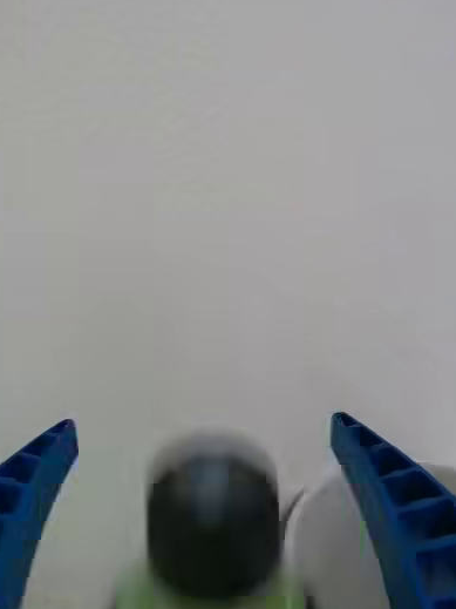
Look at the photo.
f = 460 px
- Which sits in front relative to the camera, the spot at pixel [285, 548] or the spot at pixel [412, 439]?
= spot at pixel [285, 548]
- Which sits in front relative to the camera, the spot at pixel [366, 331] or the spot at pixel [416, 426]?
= spot at pixel [366, 331]
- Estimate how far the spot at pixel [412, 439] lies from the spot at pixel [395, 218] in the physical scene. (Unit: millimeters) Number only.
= 202
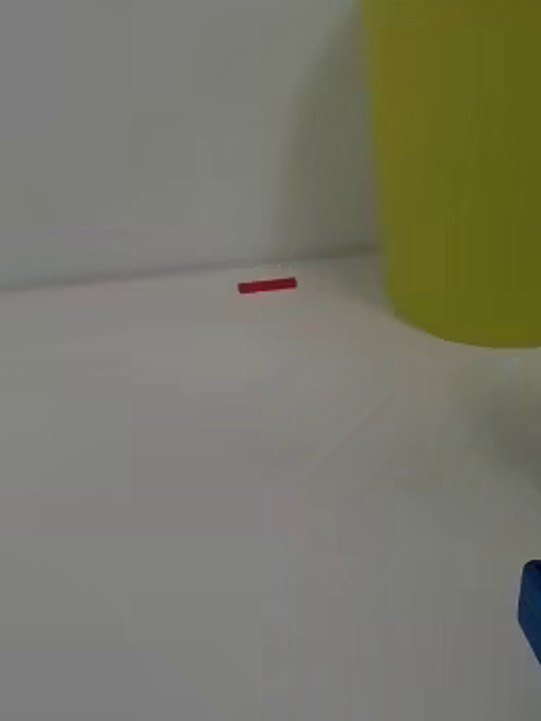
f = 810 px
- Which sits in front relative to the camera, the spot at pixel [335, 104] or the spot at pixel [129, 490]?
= spot at pixel [129, 490]
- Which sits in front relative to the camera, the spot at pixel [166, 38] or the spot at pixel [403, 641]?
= spot at pixel [403, 641]
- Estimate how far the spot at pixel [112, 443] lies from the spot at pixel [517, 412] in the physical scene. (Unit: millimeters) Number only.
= 237
